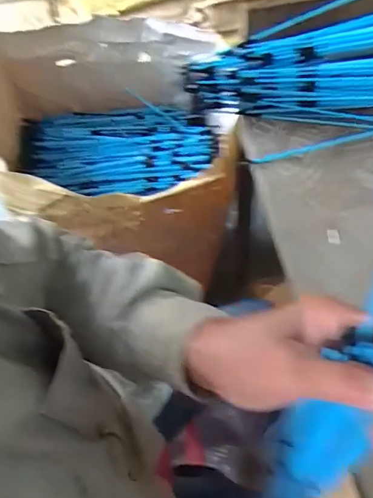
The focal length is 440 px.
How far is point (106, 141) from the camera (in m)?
0.74
